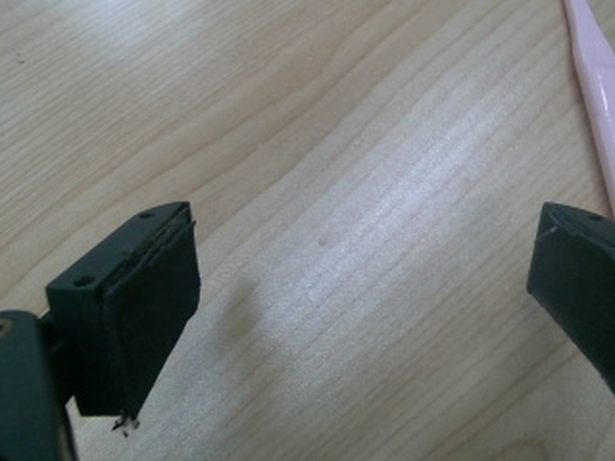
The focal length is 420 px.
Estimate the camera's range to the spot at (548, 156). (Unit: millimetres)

Roughly 125mm.

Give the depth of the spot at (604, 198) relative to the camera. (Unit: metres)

Roughly 0.117m.

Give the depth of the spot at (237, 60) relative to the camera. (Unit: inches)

Roughly 6.1in.

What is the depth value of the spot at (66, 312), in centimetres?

Roughly 6.8cm.

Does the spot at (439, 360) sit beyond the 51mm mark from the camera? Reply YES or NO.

YES.

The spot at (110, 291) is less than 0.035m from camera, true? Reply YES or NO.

NO.

